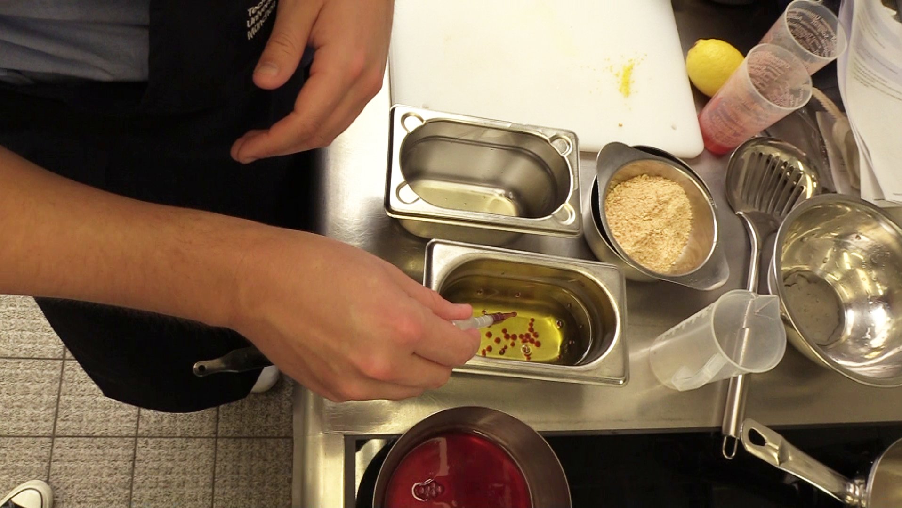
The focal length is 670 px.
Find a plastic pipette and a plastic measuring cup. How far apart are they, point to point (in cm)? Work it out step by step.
Plastic pipette: pixel (483, 320), depth ≈ 52.4 cm
Plastic measuring cup: pixel (720, 342), depth ≈ 54.0 cm
Difference in the image plane ≈ 19.3 cm
Depth difference = 54.0 - 52.4 = 1.6 cm
Total distance = √(difference in the image plane² + depth difference²) = √(19.3² + 1.6²) = 19.4 cm
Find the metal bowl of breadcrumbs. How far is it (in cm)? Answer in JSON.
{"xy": [660, 217], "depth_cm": 60.4}
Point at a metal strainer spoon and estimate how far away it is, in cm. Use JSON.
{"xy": [761, 216], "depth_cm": 63.6}
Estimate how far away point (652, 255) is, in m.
0.593
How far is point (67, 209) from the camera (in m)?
0.394
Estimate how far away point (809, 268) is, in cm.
62.9
